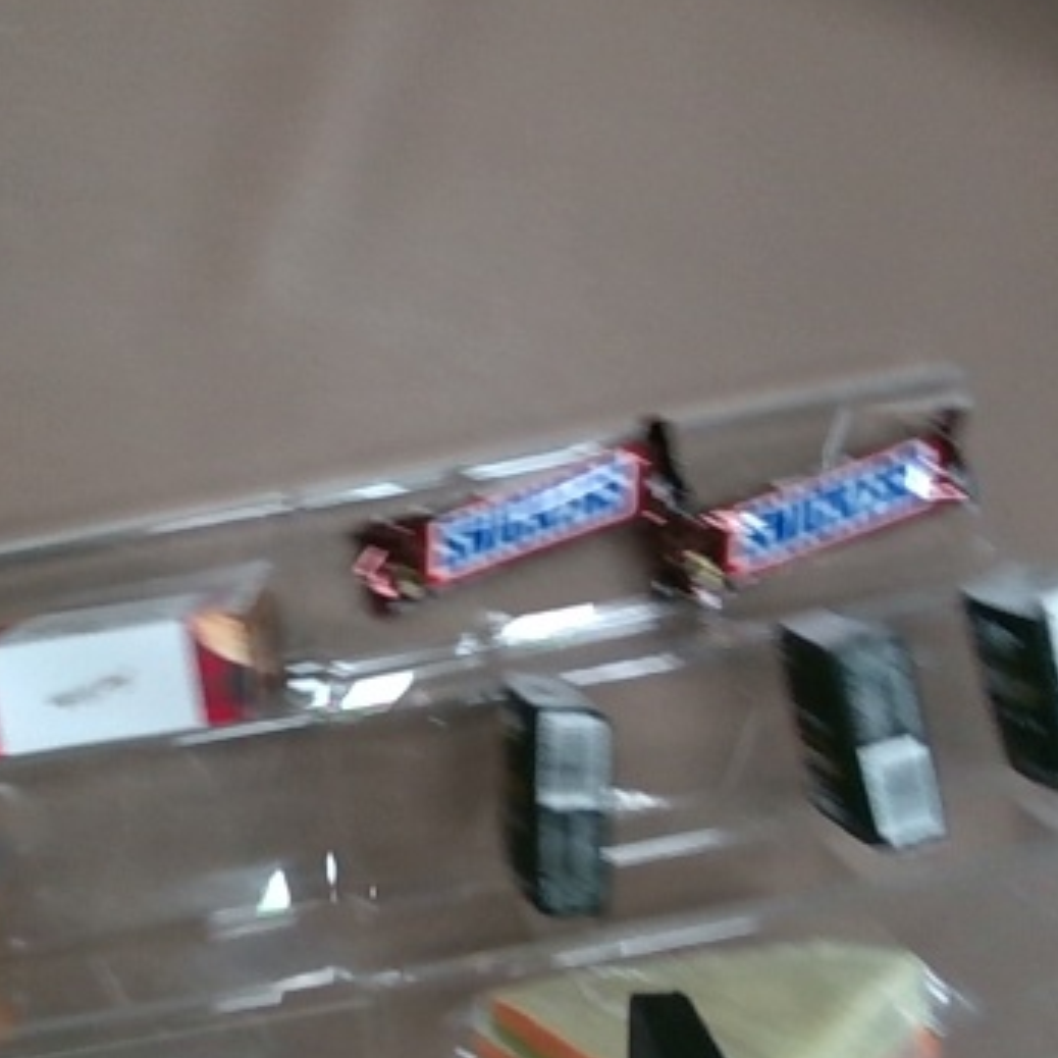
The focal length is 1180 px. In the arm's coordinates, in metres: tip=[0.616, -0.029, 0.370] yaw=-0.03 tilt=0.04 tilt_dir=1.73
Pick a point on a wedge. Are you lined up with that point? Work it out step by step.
Wedge: pixel (833, 1035)
Going straight down, the gripper lands at: (358, 647)
Gap right in the picture ≈ 0.141 m
Gap up in the picture ≈ -0.093 m
Picture right, in the arm's axes = (cos(yaw), sin(yaw)) = (cos(-0.03), sin(-0.03)) = (1.000, -0.030)
Picture up, in the arm's axes = (-sin(yaw), cos(yaw)) = (0.030, 1.000)
Move = gap right × picture right + gap up × picture up = 0.141 × (1.000, -0.030) + (-0.093) × (0.030, 1.000) = (0.138, -0.097) m
Goal = tip + move = (0.616, -0.029) + (0.138, -0.097) = (0.754, -0.126) m
Length of the move = √(0.138² + (-0.097)²) = 0.169 m
Lined up (within 0.02 m)? 0.169 ≥ 0.02, so no
